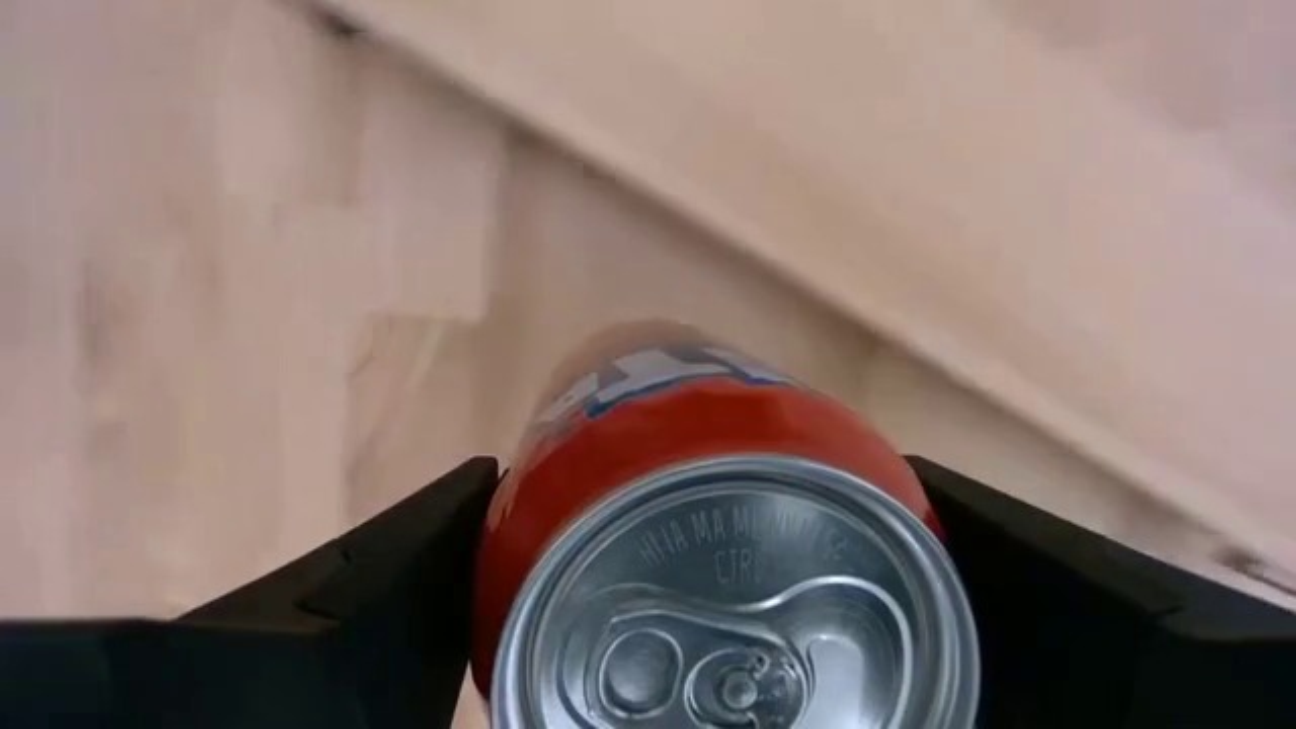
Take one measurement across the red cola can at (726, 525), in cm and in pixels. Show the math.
True size ≈ 5.3 cm
Edges: (487, 525), (936, 525)
Apparent size = 936 − 487 = 449 px
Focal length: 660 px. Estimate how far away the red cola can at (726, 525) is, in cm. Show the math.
Depth = focal length × true size ÷ apparent size = 660 × 5.3 ÷ 449 = 7.8 cm
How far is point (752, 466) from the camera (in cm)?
7.1
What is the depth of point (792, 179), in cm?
19.7
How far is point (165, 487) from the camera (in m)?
0.23
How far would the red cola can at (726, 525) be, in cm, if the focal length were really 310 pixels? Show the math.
Depth = focal length × true size ÷ apparent size = 310 × 5.3 ÷ 449 = 3.7 cm
